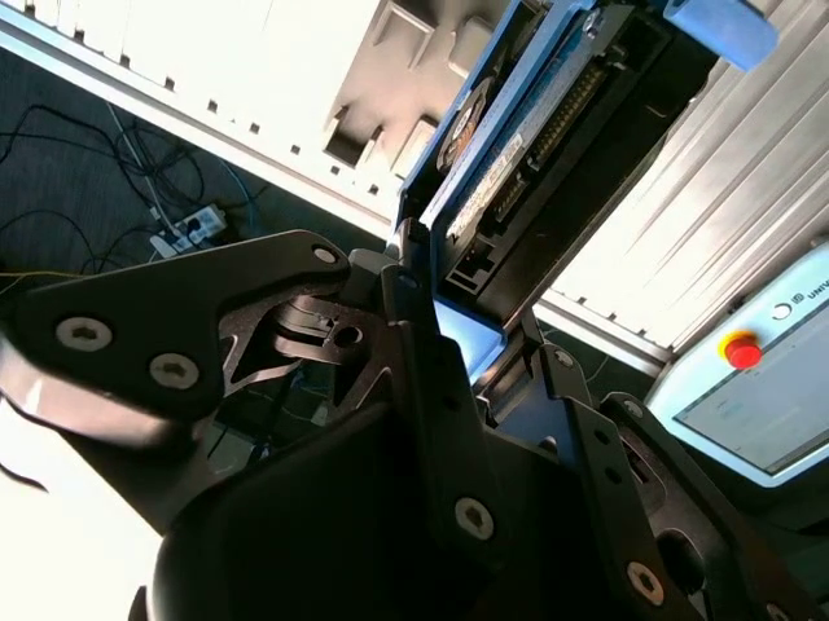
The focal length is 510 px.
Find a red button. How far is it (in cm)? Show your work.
Location: (741, 351)
Edges: (731, 332), (749, 368)
Size in the image = sqrt((749 - 731)**2 + (368 - 332)**2) = 40 px
True size ~ 3.7 cm
Depth = focal length * true size / size in the image = 510 * 3.7 / 40 = 47.2 cm
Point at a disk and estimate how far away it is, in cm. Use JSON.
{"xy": [518, 155], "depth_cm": 12.2}
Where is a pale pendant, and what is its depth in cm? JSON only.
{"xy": [751, 390], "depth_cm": 52.5}
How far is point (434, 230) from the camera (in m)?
0.150
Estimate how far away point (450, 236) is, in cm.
14.1
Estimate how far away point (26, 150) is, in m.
1.285
